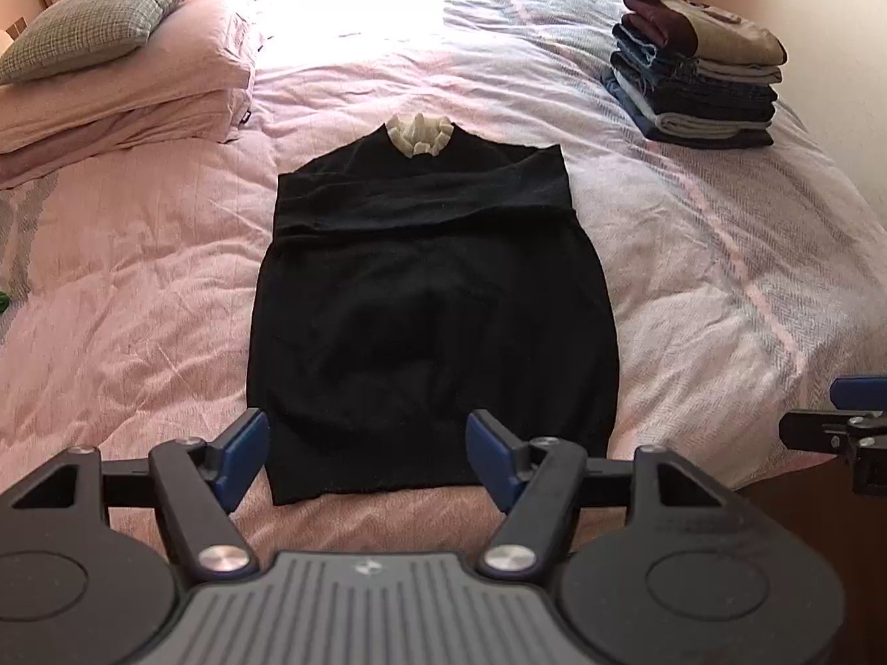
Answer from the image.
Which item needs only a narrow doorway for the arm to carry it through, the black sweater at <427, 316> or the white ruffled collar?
the white ruffled collar
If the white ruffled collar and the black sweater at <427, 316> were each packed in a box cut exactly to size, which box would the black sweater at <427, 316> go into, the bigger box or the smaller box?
the bigger box
